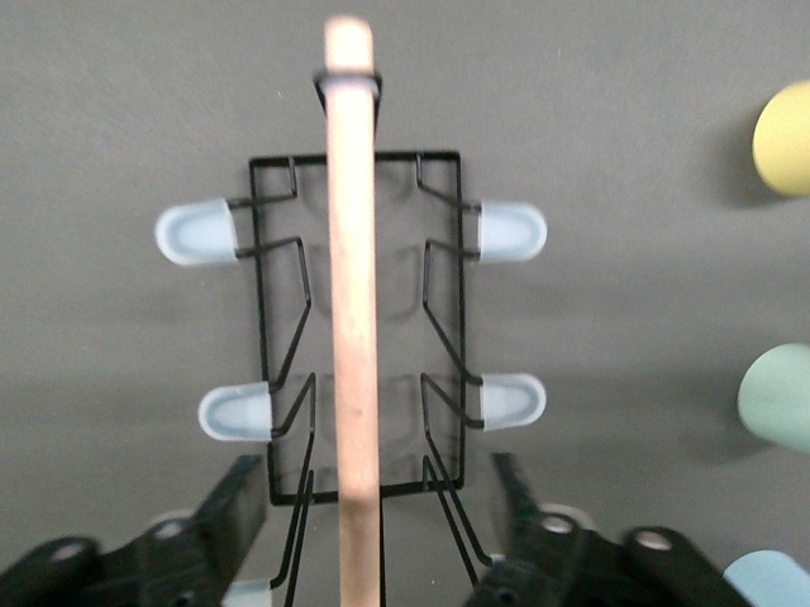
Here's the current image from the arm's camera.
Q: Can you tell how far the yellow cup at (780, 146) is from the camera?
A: 31.8 centimeters
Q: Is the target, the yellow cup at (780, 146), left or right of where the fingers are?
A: right
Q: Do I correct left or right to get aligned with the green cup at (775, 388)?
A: right
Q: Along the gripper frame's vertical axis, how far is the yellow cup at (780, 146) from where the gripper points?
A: up by 15.5 centimeters
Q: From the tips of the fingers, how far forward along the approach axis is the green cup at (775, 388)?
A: 17.1 centimeters
